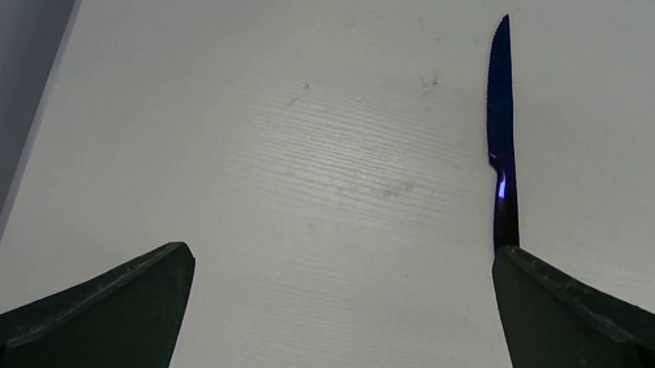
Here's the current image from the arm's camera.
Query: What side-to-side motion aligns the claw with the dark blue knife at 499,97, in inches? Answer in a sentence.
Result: To line the gripper up with the dark blue knife at 499,97, it needs to move 4 in right.
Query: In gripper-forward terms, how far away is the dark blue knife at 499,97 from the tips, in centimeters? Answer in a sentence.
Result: The dark blue knife at 499,97 lies ahead of the gripper tips, along the gripper axis, by 21 cm.
